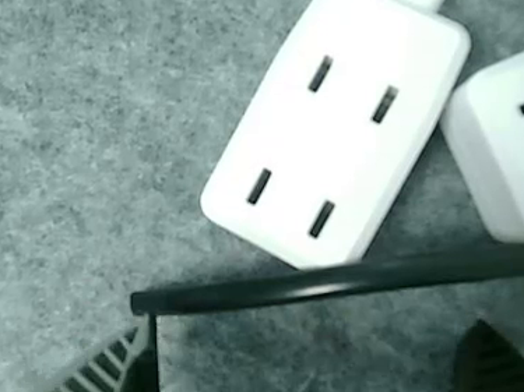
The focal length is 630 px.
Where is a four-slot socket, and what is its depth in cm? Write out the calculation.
Location: (334, 122)
Opposite edges: (267, 70), (420, 154)
Size in pixels = √((420 − 267)² + (154 − 70)²) = 175 px
Actual size ≈ 3.0 cm
Distance from the camera = focal length × actual size ÷ size in pixels = 630 × 3.0 ÷ 175 = 10.8 cm
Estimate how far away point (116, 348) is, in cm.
11.0
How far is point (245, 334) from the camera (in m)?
0.129
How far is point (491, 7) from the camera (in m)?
0.121
